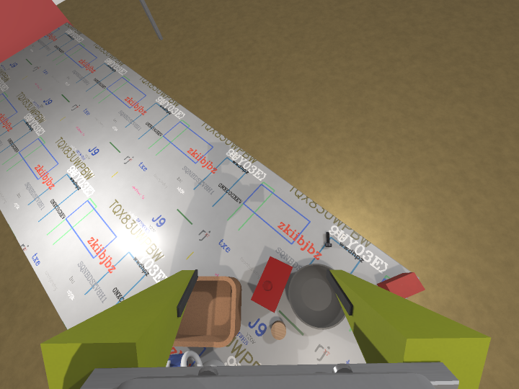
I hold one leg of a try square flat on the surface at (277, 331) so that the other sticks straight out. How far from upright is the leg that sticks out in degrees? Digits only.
0

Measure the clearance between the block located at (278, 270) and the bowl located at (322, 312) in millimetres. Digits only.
6

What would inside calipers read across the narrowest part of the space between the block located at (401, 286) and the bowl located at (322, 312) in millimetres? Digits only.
71

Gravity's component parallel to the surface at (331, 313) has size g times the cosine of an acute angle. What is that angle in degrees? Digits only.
46

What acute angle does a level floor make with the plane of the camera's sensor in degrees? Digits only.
23

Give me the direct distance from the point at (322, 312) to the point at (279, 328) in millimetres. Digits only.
95

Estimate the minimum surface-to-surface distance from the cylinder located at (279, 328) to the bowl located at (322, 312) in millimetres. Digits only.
33

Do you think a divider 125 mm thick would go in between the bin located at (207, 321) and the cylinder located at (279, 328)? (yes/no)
No

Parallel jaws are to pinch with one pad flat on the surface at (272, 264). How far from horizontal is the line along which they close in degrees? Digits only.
90

